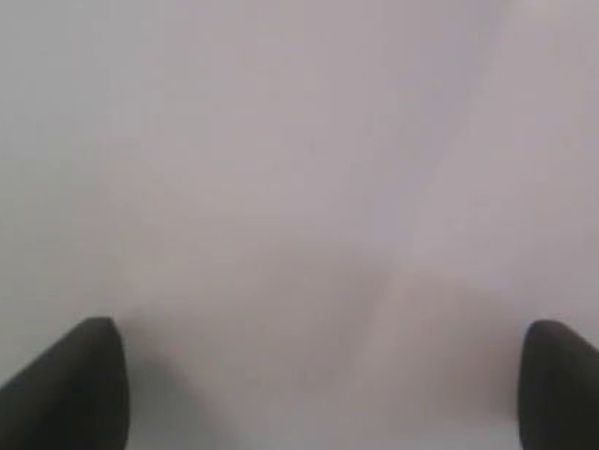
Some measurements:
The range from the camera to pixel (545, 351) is 11 centimetres.
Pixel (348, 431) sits 13 centimetres from the camera.
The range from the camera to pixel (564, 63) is 12 centimetres.
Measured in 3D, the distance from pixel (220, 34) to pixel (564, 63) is 6 centimetres.
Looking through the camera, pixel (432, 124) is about 12 centimetres away.
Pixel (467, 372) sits 13 centimetres from the camera.
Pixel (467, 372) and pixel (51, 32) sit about 9 centimetres from each other.
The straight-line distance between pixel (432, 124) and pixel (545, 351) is 4 centimetres.
